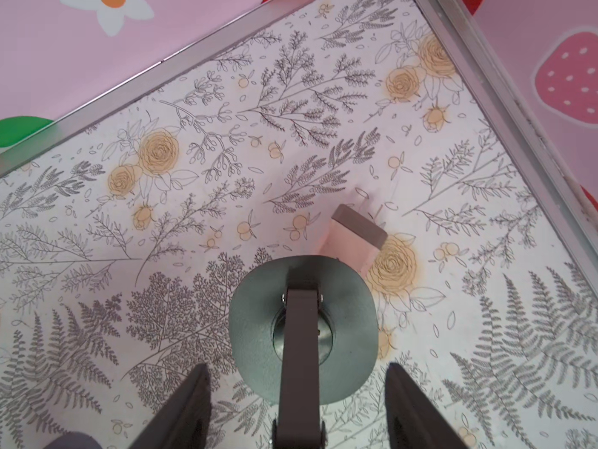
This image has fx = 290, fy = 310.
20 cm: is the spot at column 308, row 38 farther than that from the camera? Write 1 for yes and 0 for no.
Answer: 1
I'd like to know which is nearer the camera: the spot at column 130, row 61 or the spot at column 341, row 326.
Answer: spot at column 341, row 326
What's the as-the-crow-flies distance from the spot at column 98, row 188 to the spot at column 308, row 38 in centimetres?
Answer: 23.0
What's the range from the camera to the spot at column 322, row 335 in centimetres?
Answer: 15.3
